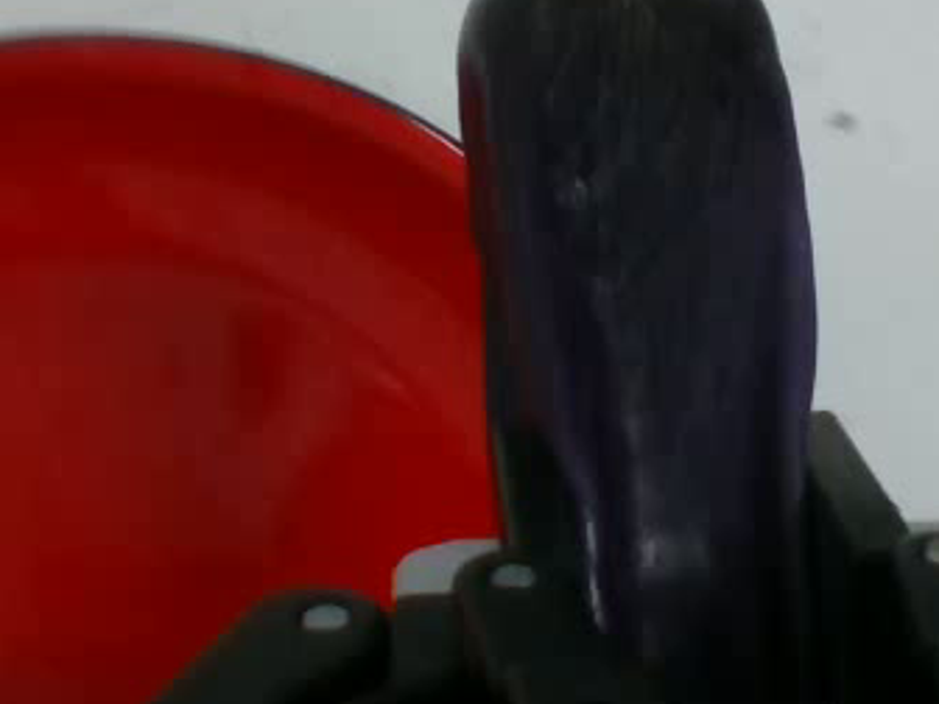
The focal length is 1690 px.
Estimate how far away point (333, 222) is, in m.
0.33
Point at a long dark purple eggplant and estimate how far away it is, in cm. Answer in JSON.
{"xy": [624, 90], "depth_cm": 17.9}
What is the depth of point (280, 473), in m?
0.33
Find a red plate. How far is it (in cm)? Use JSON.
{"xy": [46, 350], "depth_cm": 33.0}
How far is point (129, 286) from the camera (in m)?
0.34
